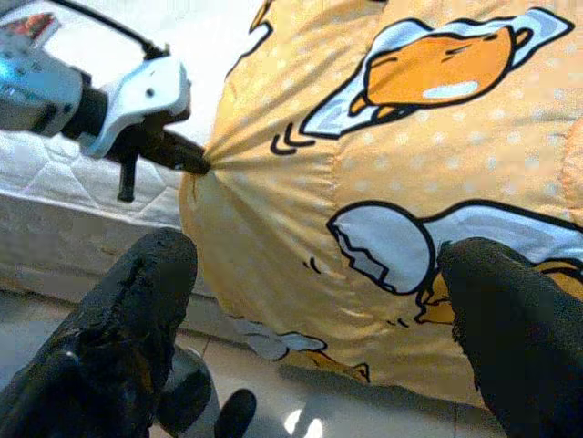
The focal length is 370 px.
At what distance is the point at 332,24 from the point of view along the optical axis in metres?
0.35

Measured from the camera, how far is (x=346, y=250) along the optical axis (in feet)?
1.23

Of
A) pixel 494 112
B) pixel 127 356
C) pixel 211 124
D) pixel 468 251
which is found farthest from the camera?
pixel 211 124

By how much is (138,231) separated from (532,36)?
530 millimetres

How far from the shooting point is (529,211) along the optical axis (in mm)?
297

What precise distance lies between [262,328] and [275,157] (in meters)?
0.33

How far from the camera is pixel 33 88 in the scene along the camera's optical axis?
24.0cm

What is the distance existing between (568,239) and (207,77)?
0.42 m

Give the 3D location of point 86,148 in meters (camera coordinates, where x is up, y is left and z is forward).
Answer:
(0.054, 0.161, 0.291)

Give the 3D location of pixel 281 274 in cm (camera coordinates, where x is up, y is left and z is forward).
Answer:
(-6.8, 1.1, 43.7)

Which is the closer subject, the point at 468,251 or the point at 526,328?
the point at 526,328

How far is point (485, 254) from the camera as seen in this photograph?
0.09 meters

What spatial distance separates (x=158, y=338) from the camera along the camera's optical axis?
0.231 feet

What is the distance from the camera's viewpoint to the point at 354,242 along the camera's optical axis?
0.37m

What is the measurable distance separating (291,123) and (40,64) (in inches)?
7.82

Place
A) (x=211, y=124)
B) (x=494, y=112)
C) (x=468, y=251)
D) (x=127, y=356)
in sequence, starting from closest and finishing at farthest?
(x=127, y=356), (x=468, y=251), (x=494, y=112), (x=211, y=124)

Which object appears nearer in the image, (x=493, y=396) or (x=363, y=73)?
(x=493, y=396)

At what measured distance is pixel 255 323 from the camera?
57.1cm

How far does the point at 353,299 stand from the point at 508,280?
0.36 m

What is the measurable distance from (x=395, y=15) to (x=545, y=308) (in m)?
0.41

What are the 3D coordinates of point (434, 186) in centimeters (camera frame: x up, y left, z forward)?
(2.5, -12.3, 31.3)

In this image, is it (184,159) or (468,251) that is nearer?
(468,251)

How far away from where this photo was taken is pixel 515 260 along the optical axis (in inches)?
3.19
